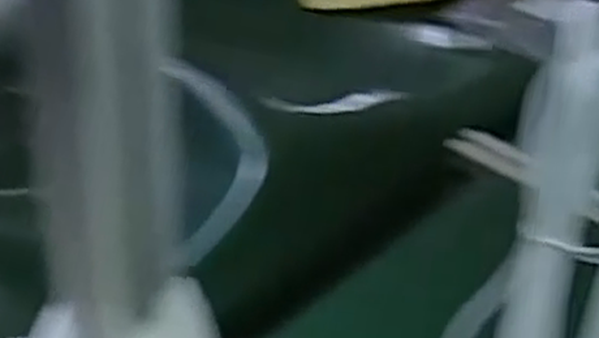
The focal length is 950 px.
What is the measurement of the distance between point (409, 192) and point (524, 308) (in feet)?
1.334

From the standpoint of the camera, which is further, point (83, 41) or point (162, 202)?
point (162, 202)

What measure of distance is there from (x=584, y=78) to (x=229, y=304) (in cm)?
39.0

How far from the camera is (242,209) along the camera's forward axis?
0.729 meters

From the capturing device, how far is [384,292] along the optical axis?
81.3 cm

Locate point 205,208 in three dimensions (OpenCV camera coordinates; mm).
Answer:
(-71, 30, 723)

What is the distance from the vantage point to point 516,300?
45.3 cm

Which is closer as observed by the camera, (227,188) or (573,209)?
(573,209)

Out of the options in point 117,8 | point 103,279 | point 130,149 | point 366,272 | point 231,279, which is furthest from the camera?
point 366,272

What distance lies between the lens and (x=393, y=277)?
81.3 centimetres

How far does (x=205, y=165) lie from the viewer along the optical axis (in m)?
0.751

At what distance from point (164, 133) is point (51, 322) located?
0.412ft

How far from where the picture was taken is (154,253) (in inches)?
16.66

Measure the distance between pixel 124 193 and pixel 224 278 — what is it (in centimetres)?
31.9

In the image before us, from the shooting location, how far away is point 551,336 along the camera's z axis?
1.491ft

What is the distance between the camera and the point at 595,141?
40.2 centimetres

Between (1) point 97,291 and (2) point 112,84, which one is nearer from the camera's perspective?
(2) point 112,84

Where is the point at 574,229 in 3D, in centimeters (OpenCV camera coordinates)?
(12.3, 2.7, 42.1)

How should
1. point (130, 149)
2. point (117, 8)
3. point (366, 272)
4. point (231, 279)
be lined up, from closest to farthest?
point (117, 8)
point (130, 149)
point (231, 279)
point (366, 272)

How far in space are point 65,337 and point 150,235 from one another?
0.242 ft

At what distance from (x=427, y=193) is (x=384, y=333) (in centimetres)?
13.3

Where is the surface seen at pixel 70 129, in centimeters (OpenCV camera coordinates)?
(-8.9, -1.5, 37.7)

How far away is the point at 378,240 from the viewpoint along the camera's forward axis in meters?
0.833
